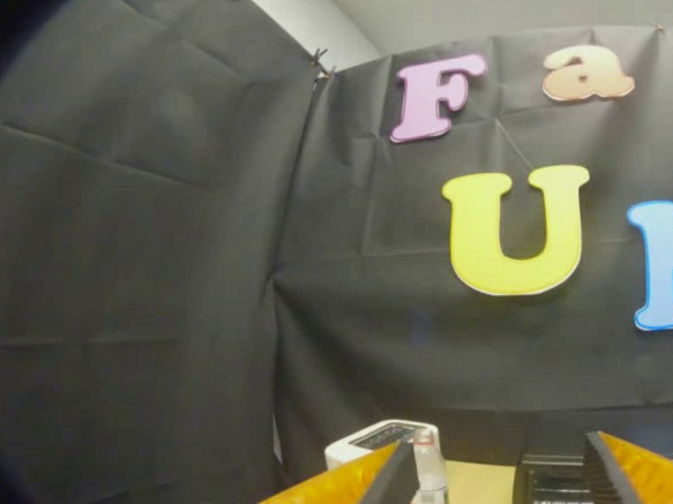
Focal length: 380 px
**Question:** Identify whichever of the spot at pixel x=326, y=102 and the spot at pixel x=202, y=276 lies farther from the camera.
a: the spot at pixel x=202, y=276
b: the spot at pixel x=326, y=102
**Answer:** b

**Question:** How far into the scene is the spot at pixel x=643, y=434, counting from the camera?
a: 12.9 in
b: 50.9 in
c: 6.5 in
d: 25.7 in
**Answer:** a

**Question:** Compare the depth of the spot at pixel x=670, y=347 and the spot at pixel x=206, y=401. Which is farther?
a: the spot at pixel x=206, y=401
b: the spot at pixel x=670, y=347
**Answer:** a

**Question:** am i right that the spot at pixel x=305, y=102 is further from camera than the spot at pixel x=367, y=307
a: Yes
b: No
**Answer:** a

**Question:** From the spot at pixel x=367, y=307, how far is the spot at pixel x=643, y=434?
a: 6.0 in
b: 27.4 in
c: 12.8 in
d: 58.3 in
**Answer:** b

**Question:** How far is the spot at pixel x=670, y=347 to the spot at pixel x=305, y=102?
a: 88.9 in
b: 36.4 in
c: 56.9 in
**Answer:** c

